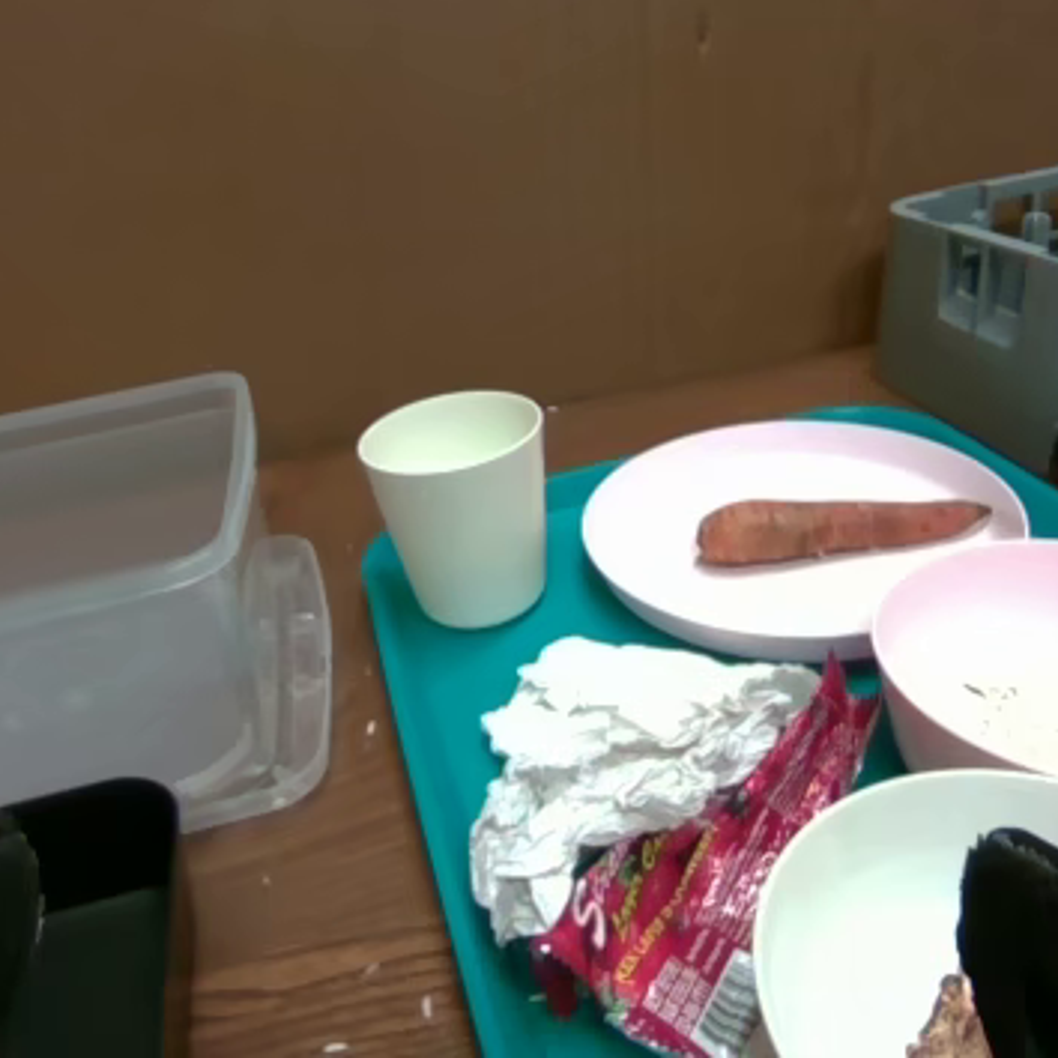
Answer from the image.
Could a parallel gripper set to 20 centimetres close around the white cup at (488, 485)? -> Yes
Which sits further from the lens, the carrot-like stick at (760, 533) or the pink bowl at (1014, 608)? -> the carrot-like stick
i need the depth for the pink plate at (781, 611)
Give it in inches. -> Estimated at 15.5 inches.
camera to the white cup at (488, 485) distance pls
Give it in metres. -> Approximately 0.370 metres.
